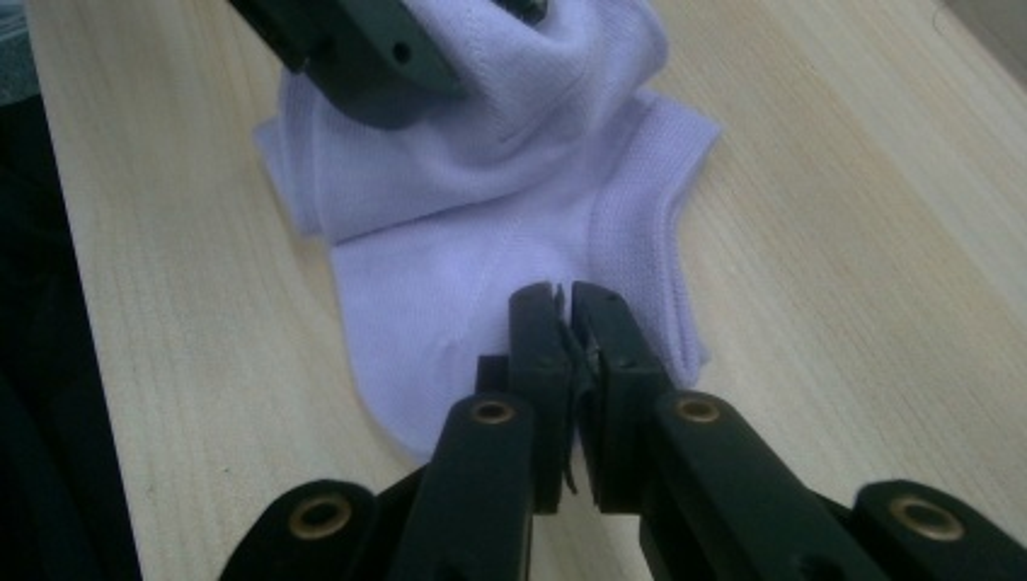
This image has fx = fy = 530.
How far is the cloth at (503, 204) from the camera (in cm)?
11.3
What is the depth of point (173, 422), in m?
0.12
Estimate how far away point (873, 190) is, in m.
0.13
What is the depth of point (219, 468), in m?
0.11
